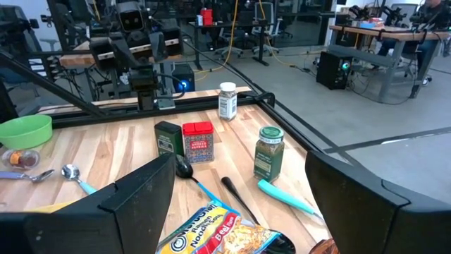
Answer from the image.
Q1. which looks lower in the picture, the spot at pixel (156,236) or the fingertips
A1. The spot at pixel (156,236) is lower in the picture.

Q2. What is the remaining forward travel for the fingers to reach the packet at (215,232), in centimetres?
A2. Estimated 13.7 cm.

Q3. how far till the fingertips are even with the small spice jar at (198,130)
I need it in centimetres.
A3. I'd say 35.2 cm.

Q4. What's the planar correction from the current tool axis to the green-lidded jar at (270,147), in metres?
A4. It's 0.072 m right and 0.128 m down in the gripper's frame.

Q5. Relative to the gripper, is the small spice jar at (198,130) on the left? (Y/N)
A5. Y.

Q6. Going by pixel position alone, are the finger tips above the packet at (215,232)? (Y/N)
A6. Y.

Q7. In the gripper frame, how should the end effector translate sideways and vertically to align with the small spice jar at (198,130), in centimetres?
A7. To line the gripper up with the small spice jar at (198,130) in its own frame, it should move 6.6 cm left and 12.4 cm down.

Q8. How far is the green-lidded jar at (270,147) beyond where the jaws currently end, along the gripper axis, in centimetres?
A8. 28.3 cm forward.

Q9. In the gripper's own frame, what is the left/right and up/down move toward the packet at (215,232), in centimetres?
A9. The sideways and vertical offset from the gripper's axis to the packet at (215,232) is 2.3 cm left and 18.1 cm down.

